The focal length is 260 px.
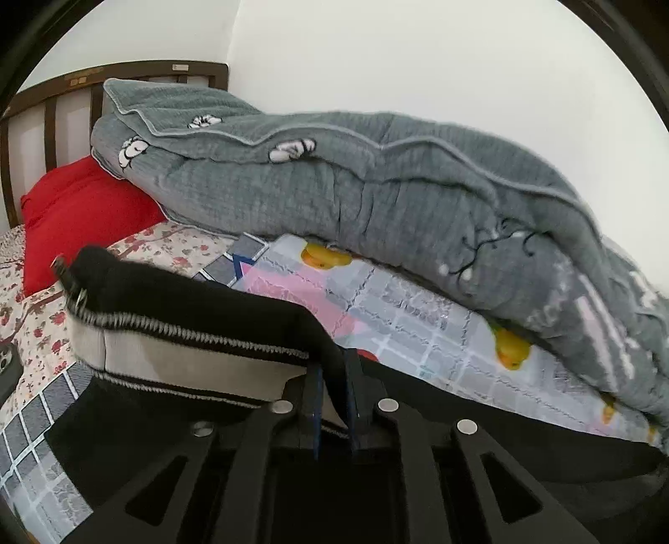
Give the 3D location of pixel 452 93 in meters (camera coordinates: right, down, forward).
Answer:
(0.252, -0.405, 0.372)

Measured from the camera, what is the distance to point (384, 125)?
0.968ft

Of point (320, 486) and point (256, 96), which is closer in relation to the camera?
point (320, 486)

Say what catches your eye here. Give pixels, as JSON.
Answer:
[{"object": "pants", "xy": [188, 293]}]

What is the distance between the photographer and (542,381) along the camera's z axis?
0.208m

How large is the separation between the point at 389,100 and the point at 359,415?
596 mm

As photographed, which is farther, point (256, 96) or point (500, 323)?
point (256, 96)

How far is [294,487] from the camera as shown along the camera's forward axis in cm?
12.6

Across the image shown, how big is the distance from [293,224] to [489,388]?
0.292 metres

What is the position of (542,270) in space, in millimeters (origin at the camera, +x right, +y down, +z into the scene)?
(225, -21, 204)

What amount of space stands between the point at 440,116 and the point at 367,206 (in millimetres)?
336

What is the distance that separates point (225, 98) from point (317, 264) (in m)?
0.483

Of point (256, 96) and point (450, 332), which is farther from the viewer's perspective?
point (256, 96)

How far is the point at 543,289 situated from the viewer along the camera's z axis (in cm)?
20.2

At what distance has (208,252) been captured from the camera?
311mm

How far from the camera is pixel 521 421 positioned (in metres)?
0.173

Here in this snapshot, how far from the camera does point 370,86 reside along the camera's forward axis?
1.444 feet

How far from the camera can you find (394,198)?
0.943 feet
